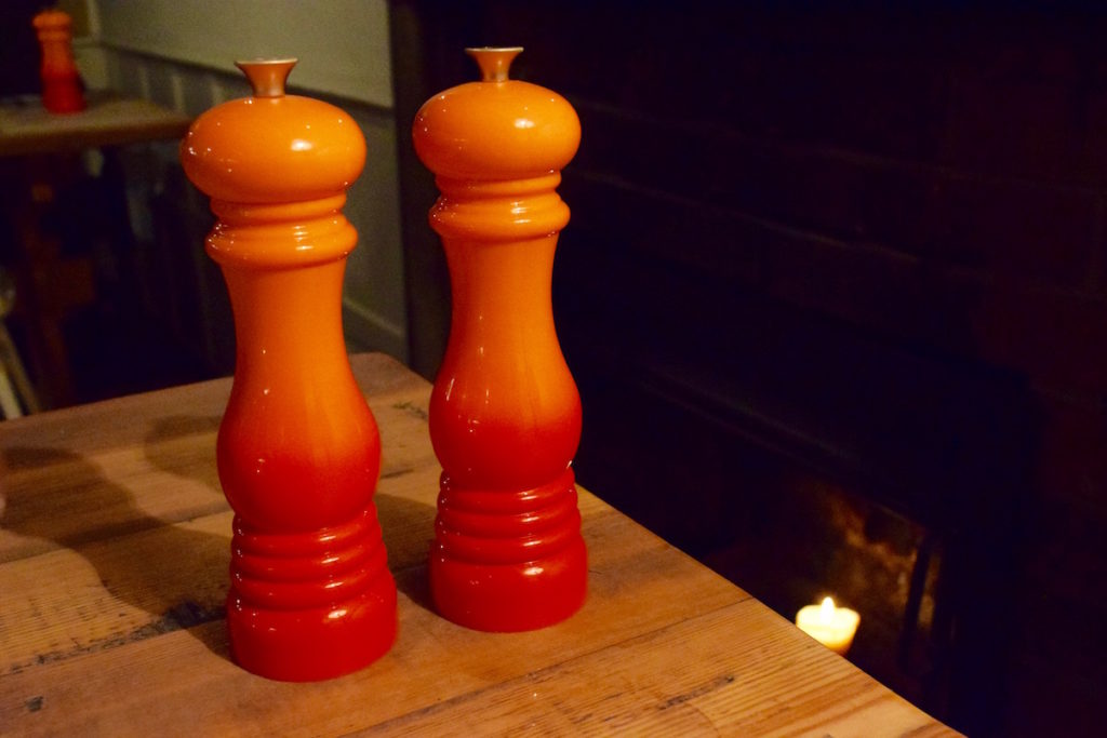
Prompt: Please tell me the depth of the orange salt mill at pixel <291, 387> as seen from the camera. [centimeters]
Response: Close to 52 centimeters.

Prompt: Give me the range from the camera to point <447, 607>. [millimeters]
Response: The depth is 567 millimeters.

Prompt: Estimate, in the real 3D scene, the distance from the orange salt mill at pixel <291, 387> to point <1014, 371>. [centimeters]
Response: Straight line: 38 centimeters.

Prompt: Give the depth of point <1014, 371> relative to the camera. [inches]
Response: Approximately 29 inches.

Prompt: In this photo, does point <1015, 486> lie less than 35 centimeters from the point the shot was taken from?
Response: no

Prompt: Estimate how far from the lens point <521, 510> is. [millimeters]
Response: It's roughly 555 millimeters from the lens.

